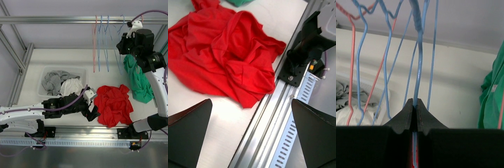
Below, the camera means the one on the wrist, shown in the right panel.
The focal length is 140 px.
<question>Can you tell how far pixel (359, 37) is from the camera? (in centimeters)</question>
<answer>72.6 centimeters</answer>
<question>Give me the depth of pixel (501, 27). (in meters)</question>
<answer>0.505 meters</answer>
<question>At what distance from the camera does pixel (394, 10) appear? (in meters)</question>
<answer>0.571 meters</answer>
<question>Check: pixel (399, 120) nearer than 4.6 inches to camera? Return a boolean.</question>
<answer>True</answer>
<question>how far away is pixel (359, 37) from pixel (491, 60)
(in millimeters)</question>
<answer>662 millimeters</answer>
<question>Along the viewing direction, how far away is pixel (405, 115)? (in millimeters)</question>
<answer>94 millimeters</answer>
